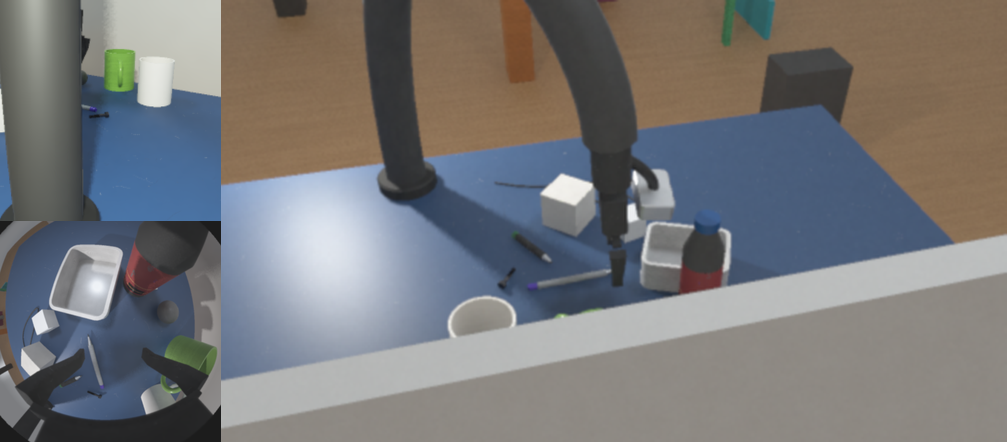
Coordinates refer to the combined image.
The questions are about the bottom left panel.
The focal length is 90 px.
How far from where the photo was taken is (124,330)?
0.488 feet

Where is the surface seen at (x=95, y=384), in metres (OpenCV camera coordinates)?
(-0.032, 0.121, 0.171)

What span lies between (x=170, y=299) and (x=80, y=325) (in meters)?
0.182

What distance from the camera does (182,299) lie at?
13.5 centimetres

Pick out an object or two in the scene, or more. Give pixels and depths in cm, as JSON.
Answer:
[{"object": "tray", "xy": [87, 281], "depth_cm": 13.1}, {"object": "mug", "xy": [190, 357], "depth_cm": 8.8}, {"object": "bolt", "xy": [99, 395], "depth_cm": 17.2}, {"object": "pen", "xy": [95, 363], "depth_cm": 15.2}, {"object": "marker", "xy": [70, 381], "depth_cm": 16.1}, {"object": "bottle", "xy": [157, 257], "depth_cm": 3.4}]

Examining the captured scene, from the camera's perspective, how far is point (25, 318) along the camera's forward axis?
0.148 meters

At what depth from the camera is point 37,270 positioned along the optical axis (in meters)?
0.125

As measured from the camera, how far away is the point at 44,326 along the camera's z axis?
0.115 m

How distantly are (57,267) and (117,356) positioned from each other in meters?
0.228

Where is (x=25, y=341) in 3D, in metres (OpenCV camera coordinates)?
(-0.238, 0.034, 0.159)

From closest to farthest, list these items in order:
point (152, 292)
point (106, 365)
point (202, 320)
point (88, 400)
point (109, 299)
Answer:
point (109, 299)
point (152, 292)
point (106, 365)
point (88, 400)
point (202, 320)

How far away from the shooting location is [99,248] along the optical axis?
0.288ft

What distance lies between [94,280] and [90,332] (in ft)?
0.308

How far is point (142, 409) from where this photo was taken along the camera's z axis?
0.194 metres

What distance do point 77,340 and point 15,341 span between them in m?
0.256

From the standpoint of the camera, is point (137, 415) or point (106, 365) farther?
point (137, 415)

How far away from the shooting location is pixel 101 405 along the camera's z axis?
18.8 cm

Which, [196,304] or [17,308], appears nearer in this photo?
[17,308]
